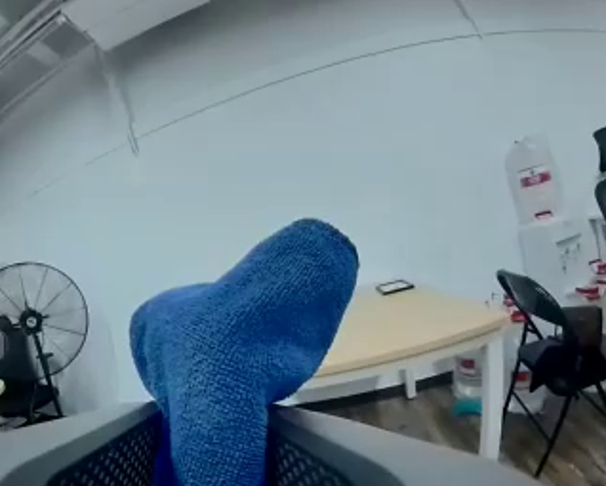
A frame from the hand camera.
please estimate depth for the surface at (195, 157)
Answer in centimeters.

The camera is separated from the surface at (195, 157) by 177.1 cm.

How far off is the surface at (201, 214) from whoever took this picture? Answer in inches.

Along the camera's viewing axis, the surface at (201, 214) is 69.1 in out.

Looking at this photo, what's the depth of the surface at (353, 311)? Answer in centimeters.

Looking through the camera, the surface at (353, 311) is about 121.6 cm away.

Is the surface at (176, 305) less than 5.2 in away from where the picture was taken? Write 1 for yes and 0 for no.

1

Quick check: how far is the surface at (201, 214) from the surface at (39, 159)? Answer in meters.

The distance separating the surface at (201, 214) and the surface at (39, 159) is roughly 1.698 m.

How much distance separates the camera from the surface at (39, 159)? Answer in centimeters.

The distance from the camera to the surface at (39, 159) is 177.4 cm.

